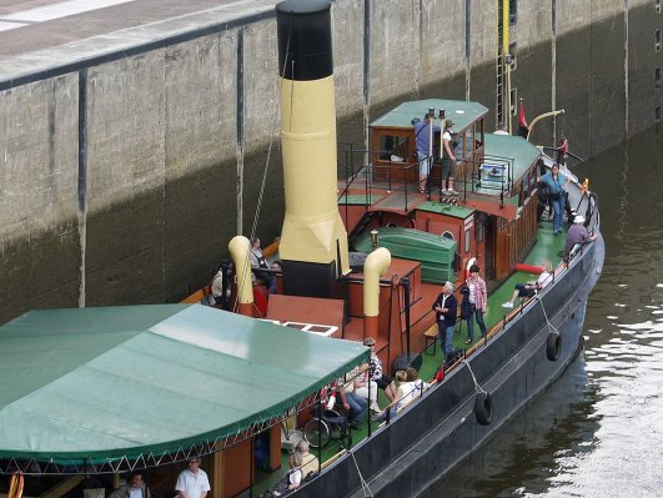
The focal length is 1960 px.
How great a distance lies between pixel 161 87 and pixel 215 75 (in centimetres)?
198

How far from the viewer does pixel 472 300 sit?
32.7m

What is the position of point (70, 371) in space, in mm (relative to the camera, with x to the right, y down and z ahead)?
(-3383, 1587, 25374)

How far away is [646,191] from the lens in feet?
164

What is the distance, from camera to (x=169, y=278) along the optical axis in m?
35.1

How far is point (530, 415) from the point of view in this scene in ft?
114

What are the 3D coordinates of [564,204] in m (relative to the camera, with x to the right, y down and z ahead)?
(4.62, -0.89, 39.02)

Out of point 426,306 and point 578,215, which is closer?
point 426,306

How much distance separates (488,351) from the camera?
3265cm

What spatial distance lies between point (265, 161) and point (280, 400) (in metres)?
13.1

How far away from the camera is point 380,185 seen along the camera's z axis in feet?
115

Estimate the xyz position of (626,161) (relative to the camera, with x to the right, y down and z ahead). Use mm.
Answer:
(7944, -2358, 53171)

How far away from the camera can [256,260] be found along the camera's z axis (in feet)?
109

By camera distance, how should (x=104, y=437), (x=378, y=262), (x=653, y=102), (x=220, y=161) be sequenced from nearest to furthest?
(x=104, y=437) < (x=378, y=262) < (x=220, y=161) < (x=653, y=102)

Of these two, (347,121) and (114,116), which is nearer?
(114,116)

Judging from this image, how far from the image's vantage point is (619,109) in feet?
181

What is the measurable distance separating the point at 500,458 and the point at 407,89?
1322 centimetres

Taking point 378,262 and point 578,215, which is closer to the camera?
point 378,262

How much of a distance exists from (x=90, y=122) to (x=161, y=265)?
10.7 ft

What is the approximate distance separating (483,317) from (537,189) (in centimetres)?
619

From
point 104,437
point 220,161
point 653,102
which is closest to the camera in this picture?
point 104,437

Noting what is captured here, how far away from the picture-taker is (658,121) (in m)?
57.4

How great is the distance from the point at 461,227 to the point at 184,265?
5.25 m
